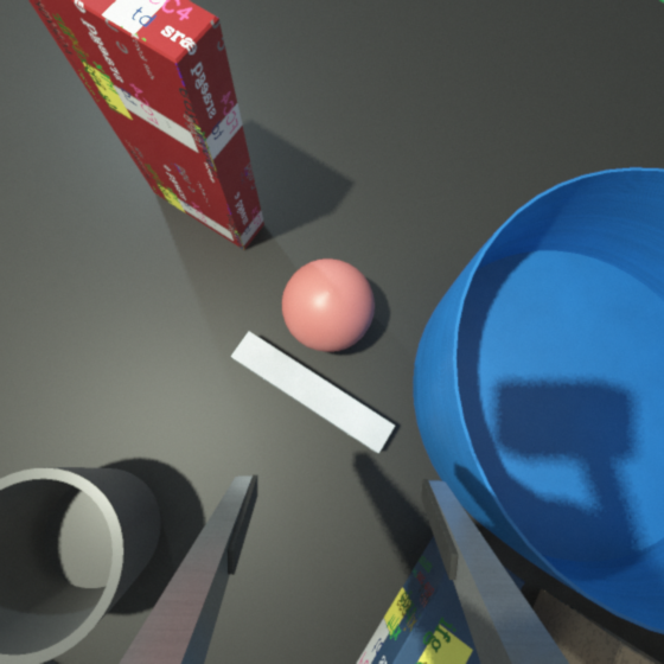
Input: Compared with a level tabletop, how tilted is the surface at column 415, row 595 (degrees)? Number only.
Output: 90
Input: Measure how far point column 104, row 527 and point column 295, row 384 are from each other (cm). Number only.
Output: 13.8
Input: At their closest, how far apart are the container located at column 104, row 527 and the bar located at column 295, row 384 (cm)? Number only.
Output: 8.8
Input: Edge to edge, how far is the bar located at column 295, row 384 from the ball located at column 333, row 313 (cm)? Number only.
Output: 1.2
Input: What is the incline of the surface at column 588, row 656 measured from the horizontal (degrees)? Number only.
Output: 90
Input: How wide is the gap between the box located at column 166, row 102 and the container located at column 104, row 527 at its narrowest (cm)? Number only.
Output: 15.4
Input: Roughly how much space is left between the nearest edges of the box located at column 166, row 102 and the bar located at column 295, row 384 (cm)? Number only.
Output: 6.2
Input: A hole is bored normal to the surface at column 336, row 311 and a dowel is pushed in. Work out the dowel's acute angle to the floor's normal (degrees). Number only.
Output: 24
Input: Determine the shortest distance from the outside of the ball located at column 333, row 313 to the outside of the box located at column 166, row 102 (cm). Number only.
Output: 4.6
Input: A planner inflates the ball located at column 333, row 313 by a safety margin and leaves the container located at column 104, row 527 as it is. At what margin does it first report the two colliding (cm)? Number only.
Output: 12.1
